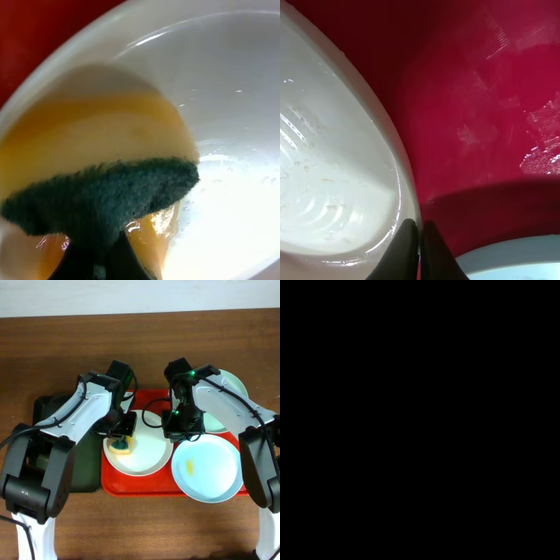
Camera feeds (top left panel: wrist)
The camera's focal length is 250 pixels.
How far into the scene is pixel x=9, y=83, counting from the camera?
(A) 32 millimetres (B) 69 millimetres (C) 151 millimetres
(B)
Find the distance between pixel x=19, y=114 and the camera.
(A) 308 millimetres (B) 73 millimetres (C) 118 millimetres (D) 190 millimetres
(B)
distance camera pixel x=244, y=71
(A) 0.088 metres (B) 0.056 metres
(A)
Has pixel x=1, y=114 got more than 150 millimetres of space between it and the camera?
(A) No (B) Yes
(A)
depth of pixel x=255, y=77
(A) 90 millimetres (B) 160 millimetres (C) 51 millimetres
(A)
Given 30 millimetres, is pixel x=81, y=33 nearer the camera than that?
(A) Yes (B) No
(B)
